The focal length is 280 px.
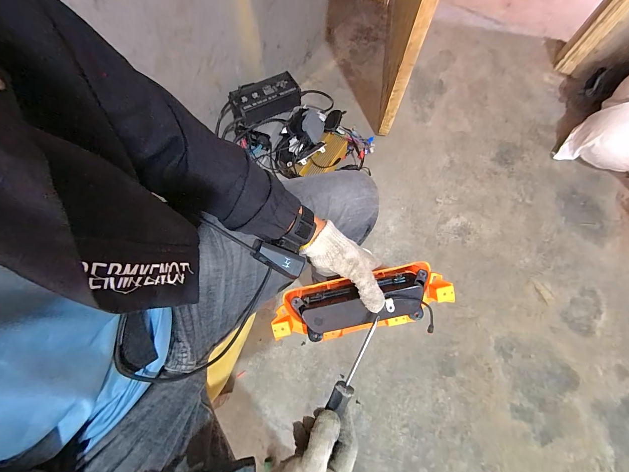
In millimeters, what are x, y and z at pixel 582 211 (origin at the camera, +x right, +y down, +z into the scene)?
(993, -90, 1050)

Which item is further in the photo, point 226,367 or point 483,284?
point 483,284

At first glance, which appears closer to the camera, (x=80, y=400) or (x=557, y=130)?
(x=80, y=400)

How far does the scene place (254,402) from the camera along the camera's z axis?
785 mm

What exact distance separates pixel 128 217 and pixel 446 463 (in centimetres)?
93.1

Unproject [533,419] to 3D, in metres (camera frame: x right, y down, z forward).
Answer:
(0.589, 0.494, 0.760)

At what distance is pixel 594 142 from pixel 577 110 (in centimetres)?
26.7

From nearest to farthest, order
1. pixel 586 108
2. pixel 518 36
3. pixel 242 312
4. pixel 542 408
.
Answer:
pixel 242 312 < pixel 542 408 < pixel 586 108 < pixel 518 36

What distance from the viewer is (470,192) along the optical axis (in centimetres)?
106.5

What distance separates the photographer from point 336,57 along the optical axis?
4.451 ft

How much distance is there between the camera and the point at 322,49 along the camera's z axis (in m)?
1.354

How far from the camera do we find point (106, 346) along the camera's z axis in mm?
256

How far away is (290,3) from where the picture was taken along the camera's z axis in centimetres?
95.6

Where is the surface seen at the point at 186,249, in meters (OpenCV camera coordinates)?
(-0.123, 0.013, 0.270)

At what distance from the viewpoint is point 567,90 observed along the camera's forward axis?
52.38 inches

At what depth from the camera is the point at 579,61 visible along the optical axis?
1.301 meters

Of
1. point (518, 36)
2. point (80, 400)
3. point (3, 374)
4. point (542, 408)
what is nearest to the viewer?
point (3, 374)

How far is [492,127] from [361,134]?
1.888ft

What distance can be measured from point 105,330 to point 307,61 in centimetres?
140.7

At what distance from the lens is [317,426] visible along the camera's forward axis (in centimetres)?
34.6

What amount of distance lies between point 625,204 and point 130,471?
1.619m

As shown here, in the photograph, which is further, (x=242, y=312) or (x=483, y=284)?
(x=483, y=284)

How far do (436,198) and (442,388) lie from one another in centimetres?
62.9
